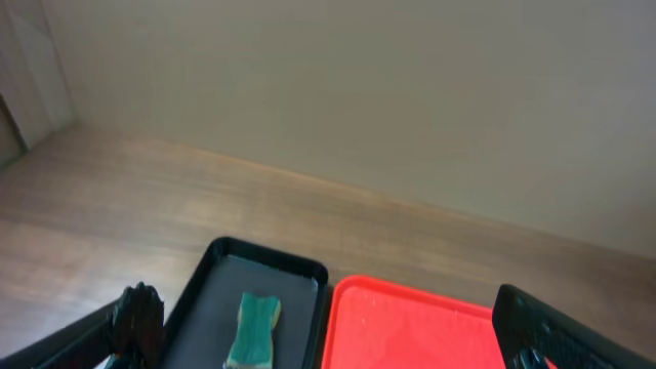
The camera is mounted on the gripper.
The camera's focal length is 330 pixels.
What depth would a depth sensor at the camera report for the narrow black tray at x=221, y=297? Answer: The narrow black tray at x=221, y=297 sits about 47.6 cm away.
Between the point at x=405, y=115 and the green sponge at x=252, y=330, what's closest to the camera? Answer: The green sponge at x=252, y=330 is closest.
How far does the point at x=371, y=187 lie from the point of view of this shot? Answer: Around 72.7 cm.
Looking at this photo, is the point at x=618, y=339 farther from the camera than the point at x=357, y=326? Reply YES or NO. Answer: YES
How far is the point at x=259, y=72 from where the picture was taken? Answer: It's roughly 58.3 cm from the lens.
